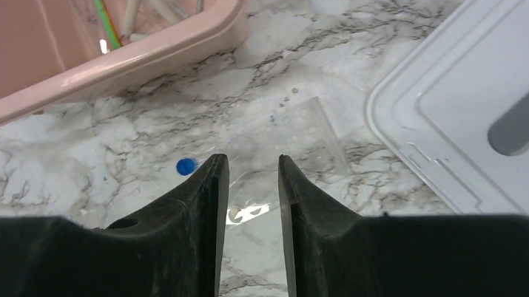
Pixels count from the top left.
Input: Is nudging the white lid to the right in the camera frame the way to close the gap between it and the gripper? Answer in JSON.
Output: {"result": "no"}
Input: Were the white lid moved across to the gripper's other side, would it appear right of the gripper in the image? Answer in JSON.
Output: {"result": "no"}
